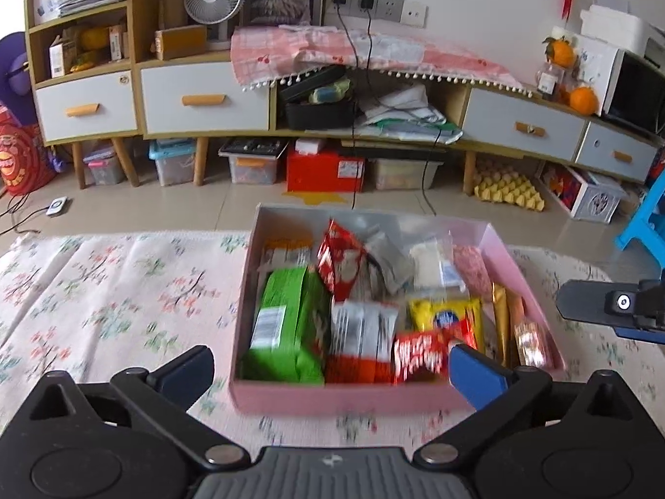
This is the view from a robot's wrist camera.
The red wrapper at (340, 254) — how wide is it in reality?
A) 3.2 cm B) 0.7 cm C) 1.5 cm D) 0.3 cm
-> A)
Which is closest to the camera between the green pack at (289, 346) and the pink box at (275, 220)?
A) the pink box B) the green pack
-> B)
